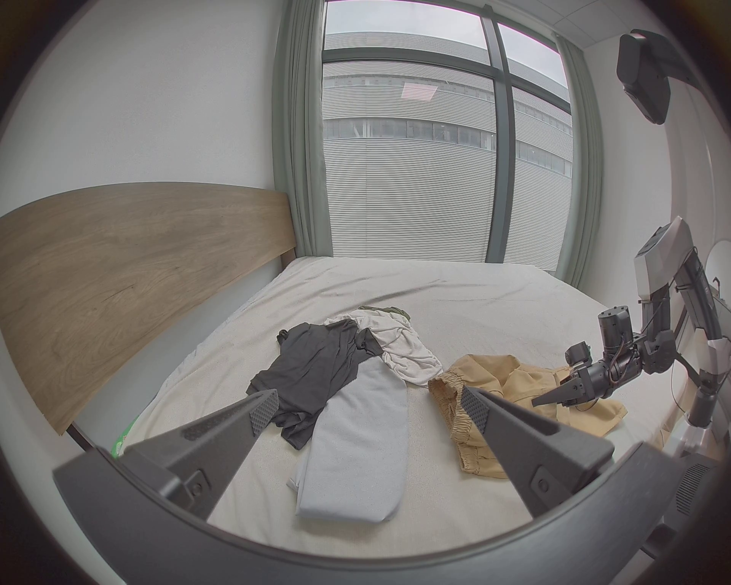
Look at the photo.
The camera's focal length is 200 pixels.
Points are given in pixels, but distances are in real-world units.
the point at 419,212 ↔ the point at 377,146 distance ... 58.3 centimeters
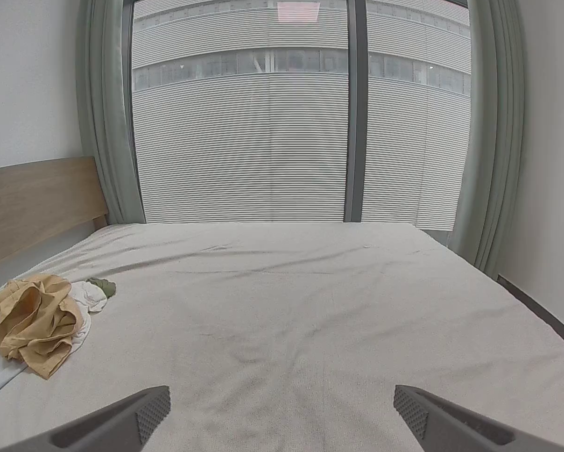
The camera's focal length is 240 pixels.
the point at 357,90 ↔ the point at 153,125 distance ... 124.6 centimeters
